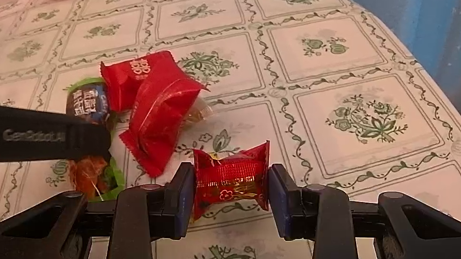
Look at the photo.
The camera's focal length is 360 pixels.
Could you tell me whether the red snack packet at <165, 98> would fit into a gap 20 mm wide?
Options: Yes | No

No

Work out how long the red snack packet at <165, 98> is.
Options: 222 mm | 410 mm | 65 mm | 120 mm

65 mm

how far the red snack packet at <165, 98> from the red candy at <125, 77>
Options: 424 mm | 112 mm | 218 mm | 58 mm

58 mm

